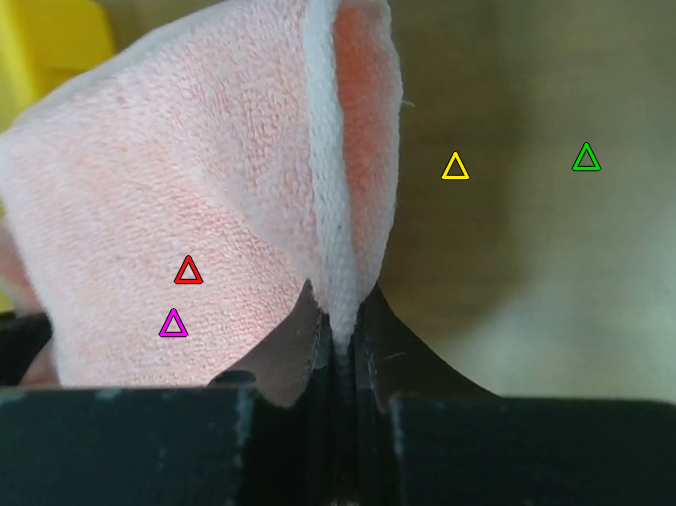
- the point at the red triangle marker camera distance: 18.9 cm
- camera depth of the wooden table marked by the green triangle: 17.4 cm
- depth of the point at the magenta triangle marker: 19.5 cm
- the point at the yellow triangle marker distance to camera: 19.6 cm
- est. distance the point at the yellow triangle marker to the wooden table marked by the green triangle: 4.9 cm
